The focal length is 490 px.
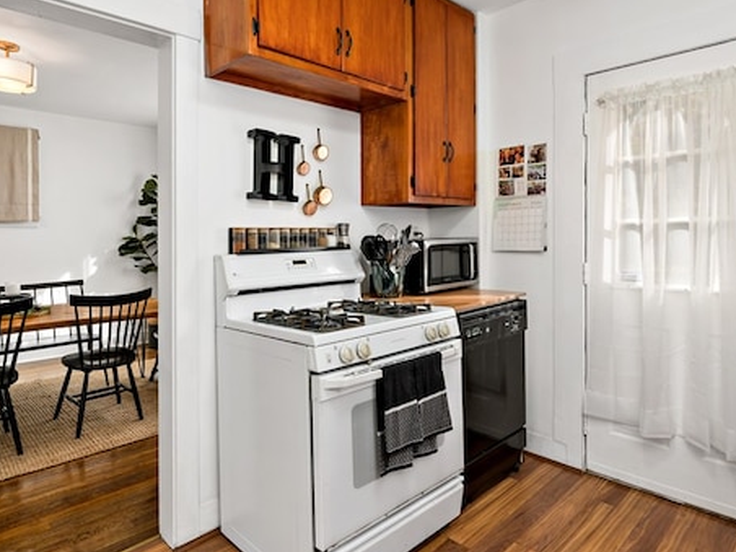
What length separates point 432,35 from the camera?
2.73m

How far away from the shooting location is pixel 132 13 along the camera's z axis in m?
1.79

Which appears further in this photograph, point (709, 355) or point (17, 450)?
point (17, 450)

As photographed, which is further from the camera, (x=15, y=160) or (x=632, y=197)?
(x=15, y=160)

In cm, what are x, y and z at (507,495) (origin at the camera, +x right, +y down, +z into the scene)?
(69, 111, 259)

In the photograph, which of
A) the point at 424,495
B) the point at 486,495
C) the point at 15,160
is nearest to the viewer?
the point at 424,495

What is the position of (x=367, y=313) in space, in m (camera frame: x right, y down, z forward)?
(-0.01, 0.17, 2.22)

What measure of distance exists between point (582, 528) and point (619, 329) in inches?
38.7

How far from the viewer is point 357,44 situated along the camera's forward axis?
7.48 ft

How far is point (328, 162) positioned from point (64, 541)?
2.18 m

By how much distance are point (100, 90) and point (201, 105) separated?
306 centimetres

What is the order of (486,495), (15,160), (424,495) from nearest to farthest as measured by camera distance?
(424,495)
(486,495)
(15,160)

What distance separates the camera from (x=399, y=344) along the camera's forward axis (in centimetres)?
198

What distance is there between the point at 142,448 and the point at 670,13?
380cm

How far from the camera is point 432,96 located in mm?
2745

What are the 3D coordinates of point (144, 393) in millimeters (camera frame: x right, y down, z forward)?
(-1953, 1013, 4136)

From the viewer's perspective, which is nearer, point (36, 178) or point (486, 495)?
point (486, 495)

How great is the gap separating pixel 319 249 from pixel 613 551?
184 centimetres

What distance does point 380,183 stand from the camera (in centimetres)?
275

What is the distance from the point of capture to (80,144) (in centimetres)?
532

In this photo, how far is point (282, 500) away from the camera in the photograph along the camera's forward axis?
1.84m

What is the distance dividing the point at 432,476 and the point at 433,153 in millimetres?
1674

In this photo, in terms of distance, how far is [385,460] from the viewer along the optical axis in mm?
1877
